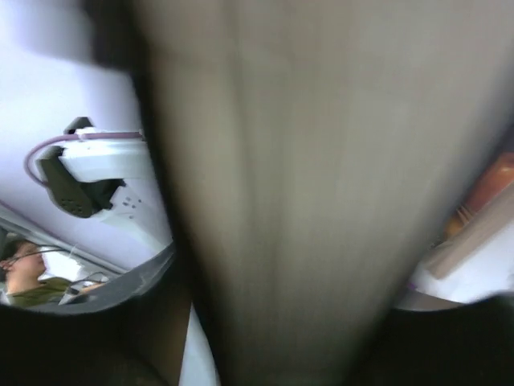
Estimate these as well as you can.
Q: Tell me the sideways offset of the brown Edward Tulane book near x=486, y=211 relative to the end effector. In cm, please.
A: 21.7 right
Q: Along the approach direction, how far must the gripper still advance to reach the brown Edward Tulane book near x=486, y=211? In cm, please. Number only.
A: 9.3
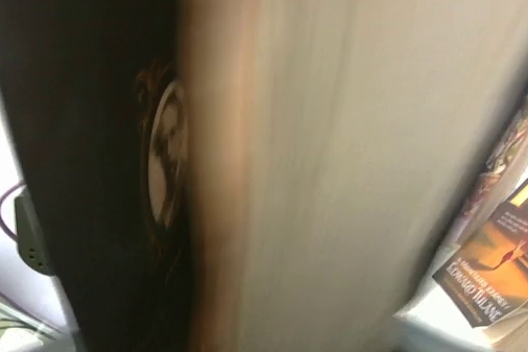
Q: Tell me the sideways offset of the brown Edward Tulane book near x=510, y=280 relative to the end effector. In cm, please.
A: 21.1 right
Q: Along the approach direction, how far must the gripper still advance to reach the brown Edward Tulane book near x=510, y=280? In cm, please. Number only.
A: 9.5
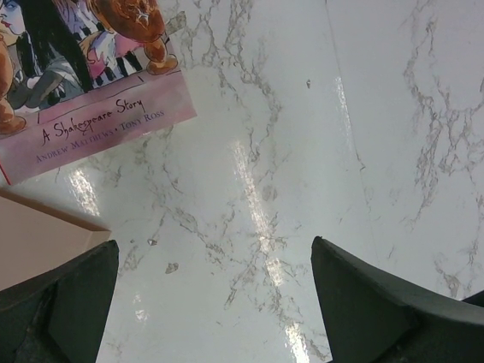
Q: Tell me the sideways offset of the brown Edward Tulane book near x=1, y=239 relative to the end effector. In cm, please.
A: 13.4 left
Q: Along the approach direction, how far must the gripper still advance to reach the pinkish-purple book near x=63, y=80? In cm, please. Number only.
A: 10.7
